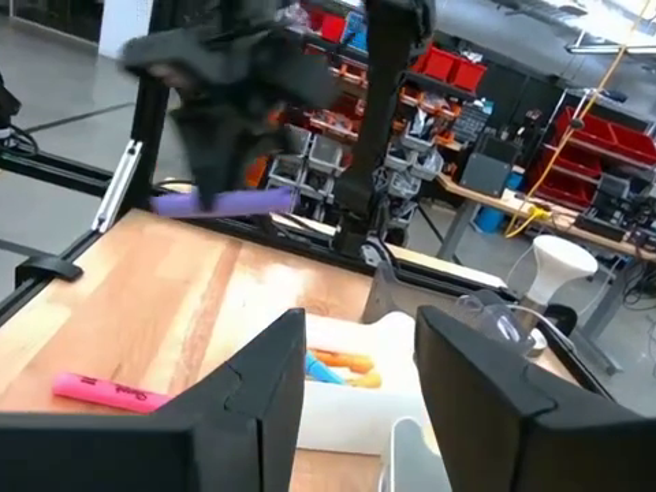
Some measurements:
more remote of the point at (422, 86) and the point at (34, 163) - the point at (422, 86)
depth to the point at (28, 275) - 47.2 cm
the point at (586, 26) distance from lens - 453.4 cm
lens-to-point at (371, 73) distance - 60.2 cm
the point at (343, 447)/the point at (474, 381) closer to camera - the point at (474, 381)
